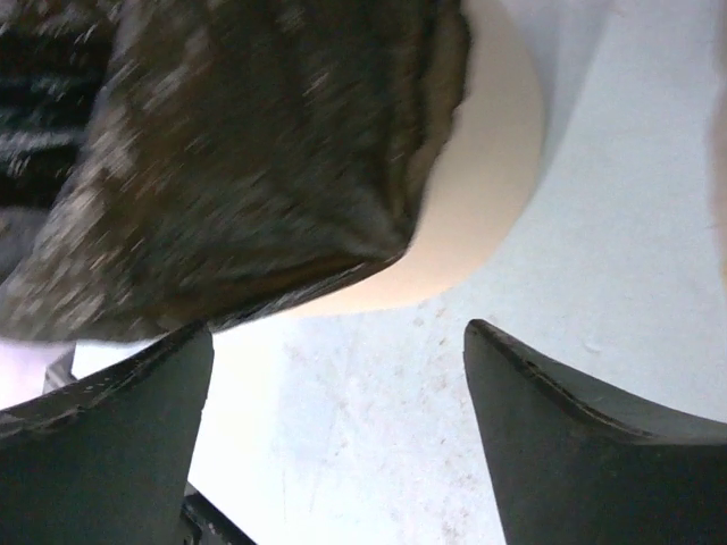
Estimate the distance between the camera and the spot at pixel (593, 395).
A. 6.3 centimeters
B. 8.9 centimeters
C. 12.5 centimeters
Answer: B
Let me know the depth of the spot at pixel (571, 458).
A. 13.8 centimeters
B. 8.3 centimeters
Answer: B
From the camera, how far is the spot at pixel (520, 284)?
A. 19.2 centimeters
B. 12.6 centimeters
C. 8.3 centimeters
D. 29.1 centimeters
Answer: D
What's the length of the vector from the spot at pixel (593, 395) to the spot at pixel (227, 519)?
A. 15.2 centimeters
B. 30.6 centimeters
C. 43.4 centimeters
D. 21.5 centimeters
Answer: C
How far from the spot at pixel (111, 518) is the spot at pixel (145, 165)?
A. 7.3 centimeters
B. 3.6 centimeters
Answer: A
